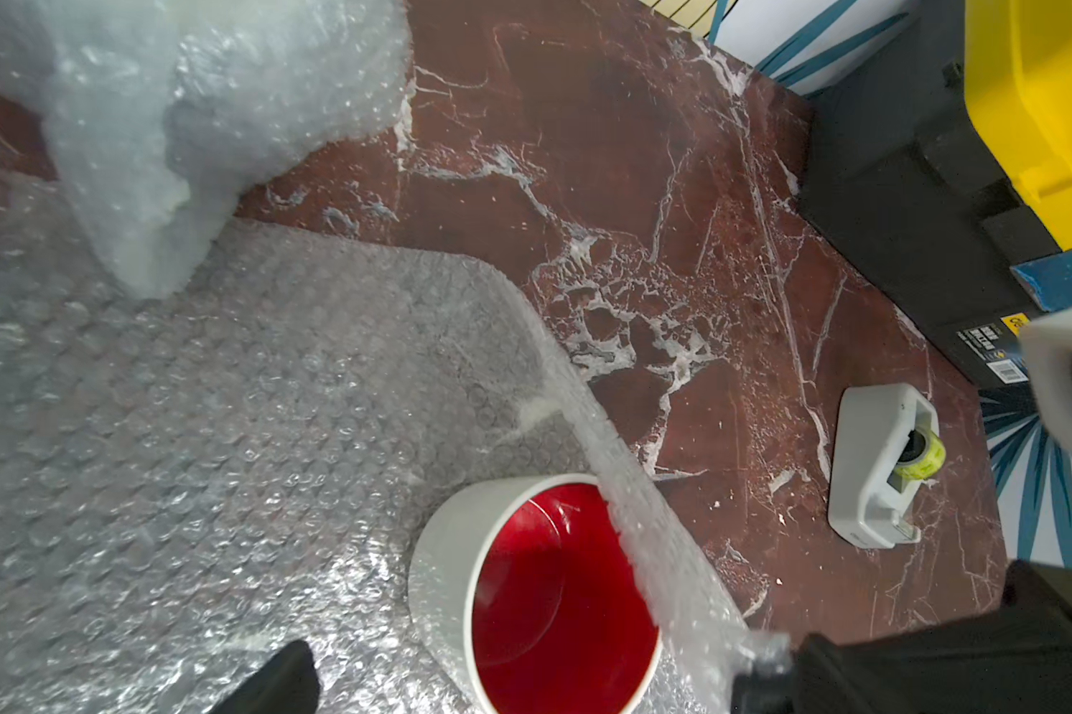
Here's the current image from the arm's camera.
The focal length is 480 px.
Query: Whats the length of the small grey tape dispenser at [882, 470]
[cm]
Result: 11.9 cm
